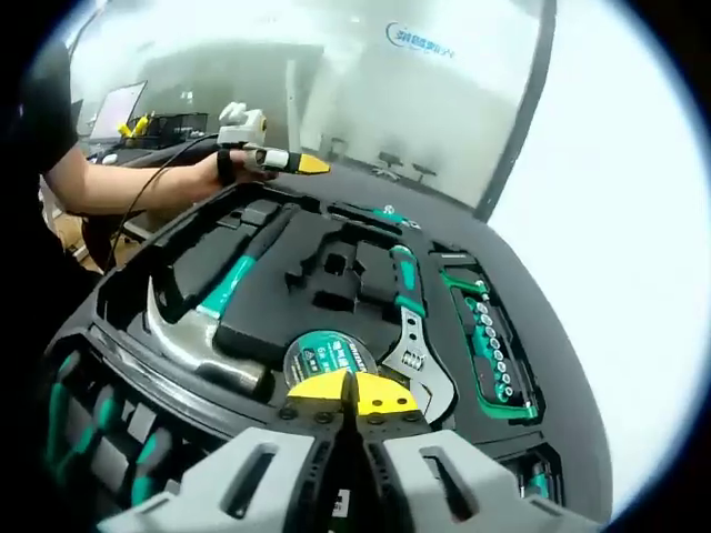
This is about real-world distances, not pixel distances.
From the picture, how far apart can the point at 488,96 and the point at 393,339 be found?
88.0cm

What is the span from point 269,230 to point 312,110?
2.287ft

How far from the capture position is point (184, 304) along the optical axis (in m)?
0.124

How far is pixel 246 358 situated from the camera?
114 millimetres

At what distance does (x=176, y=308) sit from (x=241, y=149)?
0.908 feet

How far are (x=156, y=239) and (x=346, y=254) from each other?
7.38 inches

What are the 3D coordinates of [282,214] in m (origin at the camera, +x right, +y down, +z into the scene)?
(-0.080, -0.058, 0.254)

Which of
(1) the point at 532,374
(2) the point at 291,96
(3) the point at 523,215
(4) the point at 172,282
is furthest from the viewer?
(2) the point at 291,96

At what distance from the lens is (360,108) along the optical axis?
0.670m

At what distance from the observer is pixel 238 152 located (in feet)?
0.970

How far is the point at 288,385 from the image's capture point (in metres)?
0.107

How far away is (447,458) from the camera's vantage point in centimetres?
4.5

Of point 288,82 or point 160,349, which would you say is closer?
point 160,349

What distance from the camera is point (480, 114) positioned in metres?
0.607

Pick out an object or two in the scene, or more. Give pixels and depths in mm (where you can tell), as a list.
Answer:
- hammer [211,305]: 134 mm
- adjustable wrench [409,333]: 167 mm
- toolbox [132,278]
- round tape measure [323,361]: 124 mm

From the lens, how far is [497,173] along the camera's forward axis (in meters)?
0.703

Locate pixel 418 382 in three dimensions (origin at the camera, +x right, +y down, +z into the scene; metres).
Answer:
(0.041, 0.073, 0.131)

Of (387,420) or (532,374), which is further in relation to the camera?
(532,374)
